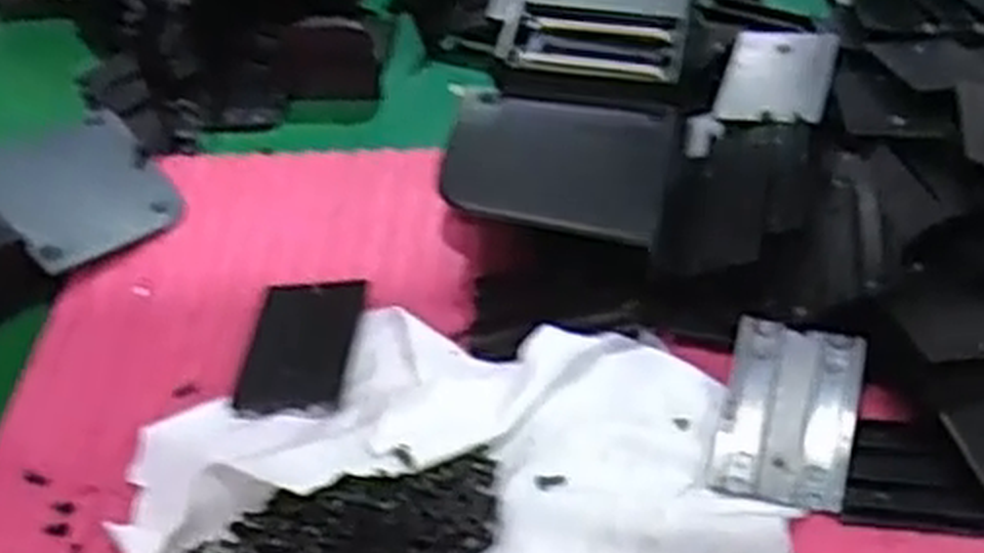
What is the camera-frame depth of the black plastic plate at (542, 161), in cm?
38.6
